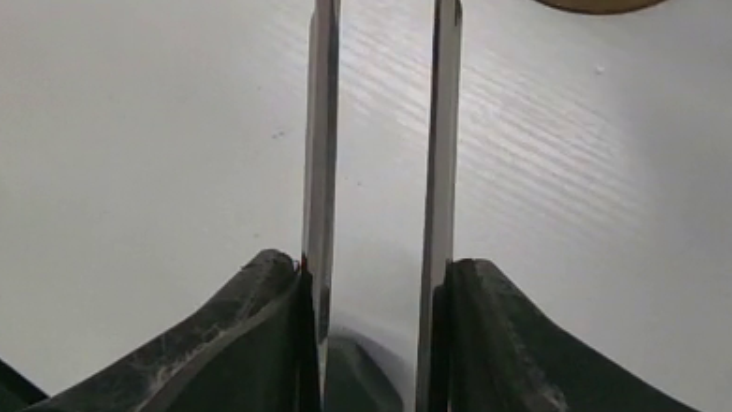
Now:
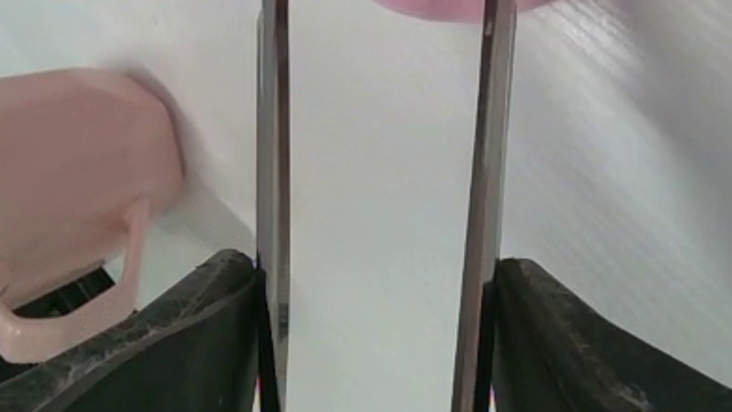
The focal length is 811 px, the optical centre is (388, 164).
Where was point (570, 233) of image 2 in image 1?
[141, 47]
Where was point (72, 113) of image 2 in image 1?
out of view
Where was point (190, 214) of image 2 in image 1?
out of view
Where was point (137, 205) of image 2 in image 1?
out of view
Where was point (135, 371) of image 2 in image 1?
on the gripper
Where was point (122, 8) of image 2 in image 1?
out of view
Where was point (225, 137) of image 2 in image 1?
out of view
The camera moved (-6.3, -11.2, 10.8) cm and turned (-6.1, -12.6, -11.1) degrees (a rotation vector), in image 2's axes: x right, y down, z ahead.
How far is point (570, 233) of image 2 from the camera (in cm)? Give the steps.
In image 1: (141, 47)
Lens distortion: small
Without the rotation = (141, 47) rotated by (6.1, 12.6, 11.1) degrees = (357, -64)
Parallax in y = -64 - 233 = -297 px
Pixels from centre = -64 - 164 = -228 px
Depth = (focal length · move down - pixels from centre · move ahead) / parallax = (811 · (-11.2) - (-228) · 10.8) / (-297) = (-9083.2 - (-2462.4)) / (-297) = -6620.8 / (-297) = 22.3 cm
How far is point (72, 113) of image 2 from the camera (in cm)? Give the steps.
In image 1: out of view, so can't triangulate
Estimated depth ≈ 27.8 cm
